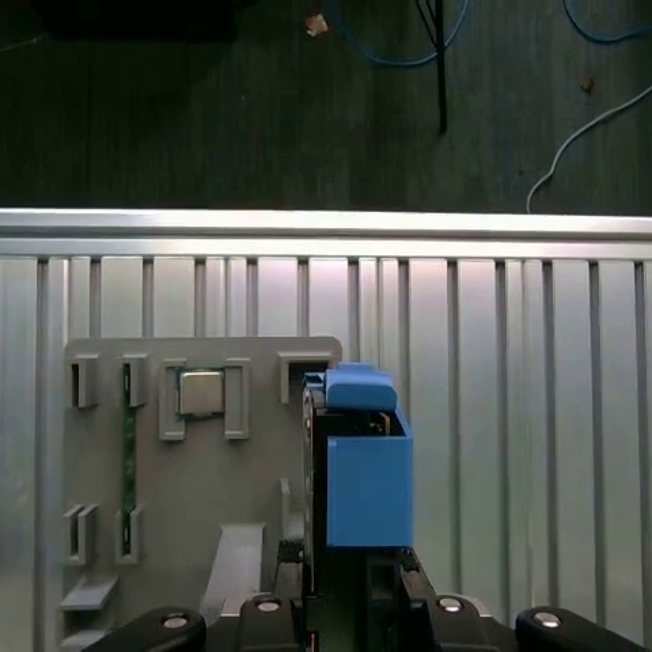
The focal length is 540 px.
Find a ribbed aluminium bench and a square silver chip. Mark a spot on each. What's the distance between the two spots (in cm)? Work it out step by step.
Ribbed aluminium bench: at (561, 448), depth ≈ 42.8 cm
Square silver chip: at (203, 394), depth ≈ 39.2 cm
Gap in the image plane ≈ 28.3 cm
Depth gap = 42.8 - 39.2 = 3.6 cm
Distance = sqrt(gap in the image plane^2 + depth gap^2) = sqrt(28.3^2 + 3.6^2) = 28.5 cm
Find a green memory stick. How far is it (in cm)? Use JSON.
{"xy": [131, 433], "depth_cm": 38.7}
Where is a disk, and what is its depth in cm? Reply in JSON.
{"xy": [364, 477], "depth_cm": 12.3}
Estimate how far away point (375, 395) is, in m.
0.131
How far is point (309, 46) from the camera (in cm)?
126.2
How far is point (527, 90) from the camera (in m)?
1.306
